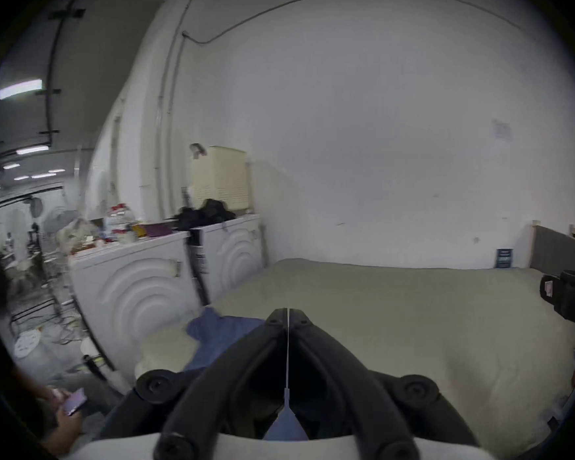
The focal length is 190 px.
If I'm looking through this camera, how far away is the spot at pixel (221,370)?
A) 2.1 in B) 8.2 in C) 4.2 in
A) 2.1 in
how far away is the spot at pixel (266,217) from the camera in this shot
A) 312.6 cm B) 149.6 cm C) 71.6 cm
B) 149.6 cm
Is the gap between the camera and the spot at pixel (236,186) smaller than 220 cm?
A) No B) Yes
B) Yes
